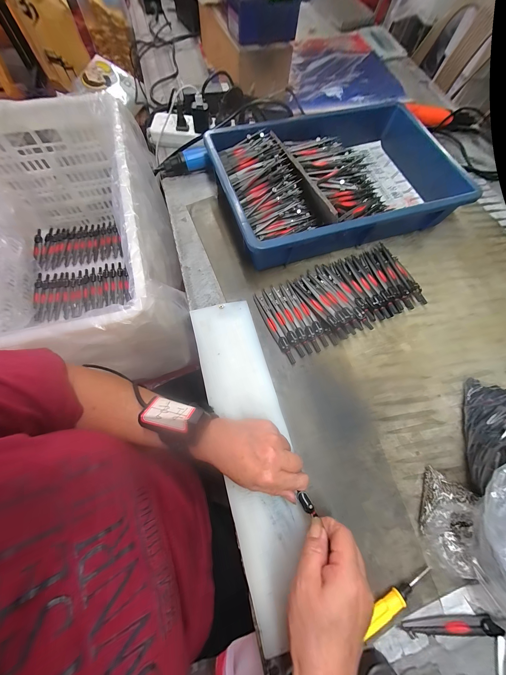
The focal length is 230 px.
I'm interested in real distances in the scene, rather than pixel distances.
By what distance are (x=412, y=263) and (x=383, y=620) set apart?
0.51 metres

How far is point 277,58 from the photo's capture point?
515mm

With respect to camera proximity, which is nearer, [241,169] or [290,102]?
[241,169]

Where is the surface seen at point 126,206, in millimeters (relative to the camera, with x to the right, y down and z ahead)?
(-177, -184, 325)

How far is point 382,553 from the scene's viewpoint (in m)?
0.28

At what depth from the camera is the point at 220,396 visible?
0.32 meters

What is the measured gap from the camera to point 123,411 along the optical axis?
259 millimetres

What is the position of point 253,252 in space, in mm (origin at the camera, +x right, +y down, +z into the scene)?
(0, -129, 352)

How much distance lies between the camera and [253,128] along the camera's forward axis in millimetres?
439

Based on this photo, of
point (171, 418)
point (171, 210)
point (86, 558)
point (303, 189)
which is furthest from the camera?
point (171, 210)

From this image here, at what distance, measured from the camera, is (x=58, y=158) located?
48.4 cm

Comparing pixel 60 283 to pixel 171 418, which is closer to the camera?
pixel 171 418

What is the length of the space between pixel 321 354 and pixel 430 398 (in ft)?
0.56

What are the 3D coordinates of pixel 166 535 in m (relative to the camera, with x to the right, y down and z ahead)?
(-0.086, 0.195, 0.228)

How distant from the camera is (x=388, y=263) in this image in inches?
16.45

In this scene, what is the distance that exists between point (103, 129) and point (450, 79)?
1.22m

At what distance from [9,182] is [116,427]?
616 mm

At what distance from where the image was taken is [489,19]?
74.6 cm

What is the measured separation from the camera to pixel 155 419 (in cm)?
23.4

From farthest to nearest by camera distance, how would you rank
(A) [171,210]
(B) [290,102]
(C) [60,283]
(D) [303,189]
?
(B) [290,102] > (C) [60,283] > (A) [171,210] > (D) [303,189]

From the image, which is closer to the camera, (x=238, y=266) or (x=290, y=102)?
(x=238, y=266)

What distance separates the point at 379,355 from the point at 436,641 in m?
0.32

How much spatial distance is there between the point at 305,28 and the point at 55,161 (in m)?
0.92
